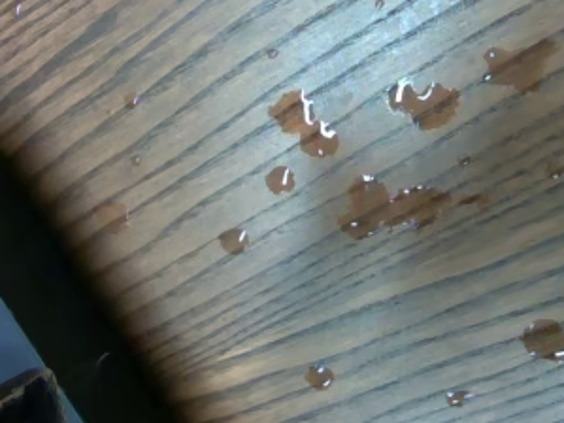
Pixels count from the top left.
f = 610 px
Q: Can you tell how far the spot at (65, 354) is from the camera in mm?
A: Around 199mm.
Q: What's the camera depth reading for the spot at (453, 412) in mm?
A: Estimated at 200mm.
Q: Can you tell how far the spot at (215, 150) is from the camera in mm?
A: It's roughly 201mm from the lens.
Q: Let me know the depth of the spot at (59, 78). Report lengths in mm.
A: Maybe 210mm.
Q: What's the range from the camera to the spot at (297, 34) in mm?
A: Roughly 185mm from the viewpoint.
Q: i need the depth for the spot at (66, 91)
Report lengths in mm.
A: Maybe 210mm.
